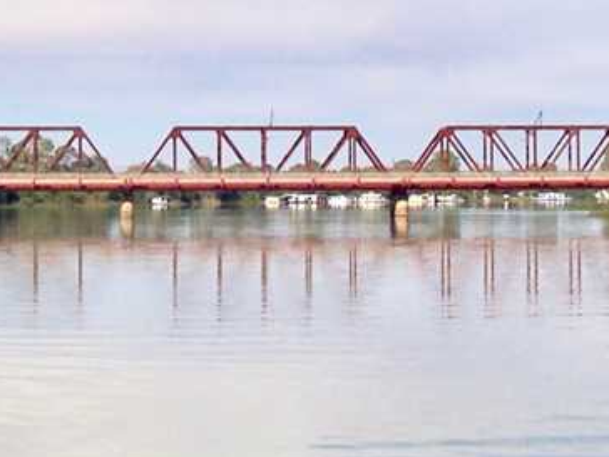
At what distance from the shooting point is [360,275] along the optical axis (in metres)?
55.7

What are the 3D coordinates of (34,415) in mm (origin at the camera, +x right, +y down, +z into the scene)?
(-3567, 2467, 21477)

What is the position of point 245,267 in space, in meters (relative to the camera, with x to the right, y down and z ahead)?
(-2.25, 1.44, 61.23)

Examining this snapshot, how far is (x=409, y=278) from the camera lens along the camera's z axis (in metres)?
53.9

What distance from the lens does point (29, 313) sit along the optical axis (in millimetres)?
37742

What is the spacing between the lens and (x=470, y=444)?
1952 centimetres

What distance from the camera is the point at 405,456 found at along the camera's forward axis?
1868 cm

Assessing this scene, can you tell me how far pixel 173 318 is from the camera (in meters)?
37.1

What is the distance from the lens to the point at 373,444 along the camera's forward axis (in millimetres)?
19438

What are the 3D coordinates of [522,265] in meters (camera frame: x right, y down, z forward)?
(8.40, 1.40, 62.74)

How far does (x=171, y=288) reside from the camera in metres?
48.4

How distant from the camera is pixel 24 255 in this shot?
69907mm

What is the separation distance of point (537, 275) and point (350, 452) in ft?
123

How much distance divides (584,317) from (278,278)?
17.6 metres
